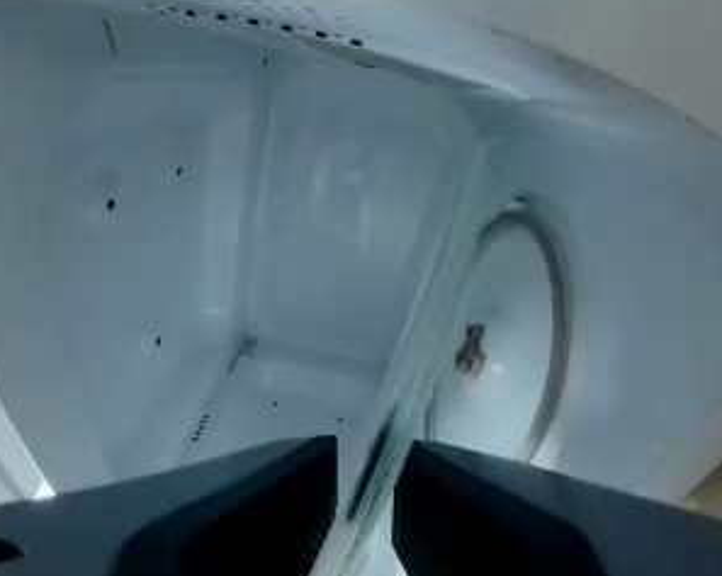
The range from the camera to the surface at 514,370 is 0.182 m.
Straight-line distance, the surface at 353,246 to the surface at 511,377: 0.177 m.
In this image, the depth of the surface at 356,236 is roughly 0.308 m.
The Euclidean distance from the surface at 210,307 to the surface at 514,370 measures 0.240 m.
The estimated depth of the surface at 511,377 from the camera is 0.181 m.
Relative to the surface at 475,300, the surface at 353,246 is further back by 0.092 m.
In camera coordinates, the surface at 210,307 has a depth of 0.300 m.
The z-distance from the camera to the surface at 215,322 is 0.313 m.
